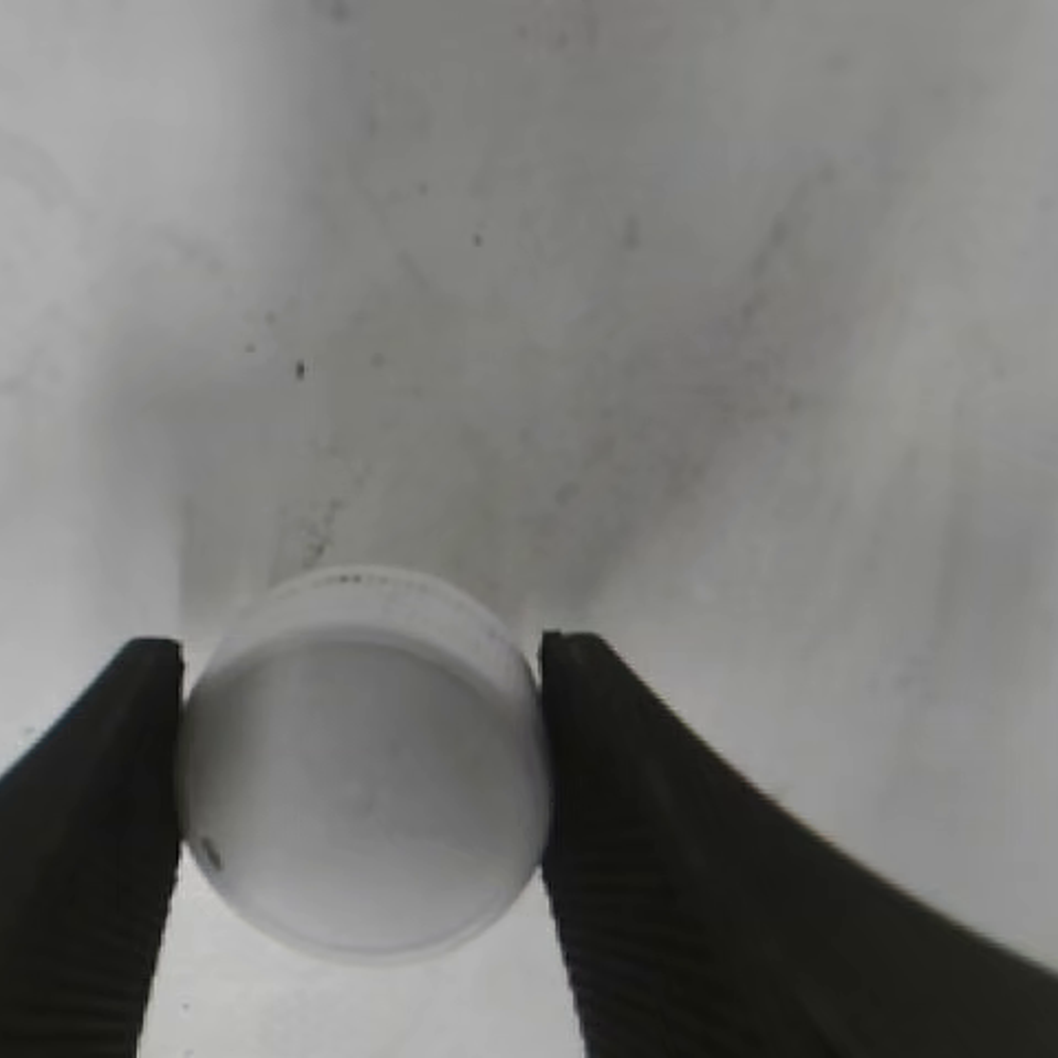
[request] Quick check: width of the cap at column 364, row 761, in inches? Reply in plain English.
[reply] The span of the cap at column 364, row 761 from edge to edge is 1.5in.
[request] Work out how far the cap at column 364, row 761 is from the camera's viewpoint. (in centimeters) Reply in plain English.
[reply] The cap at column 364, row 761 is at a depth of 10.7cm.
